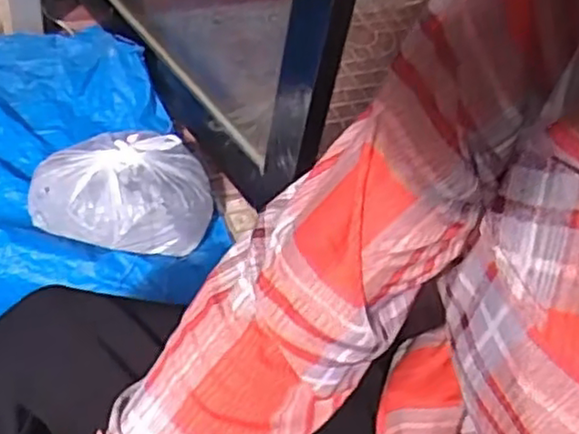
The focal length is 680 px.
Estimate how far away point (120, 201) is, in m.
1.007
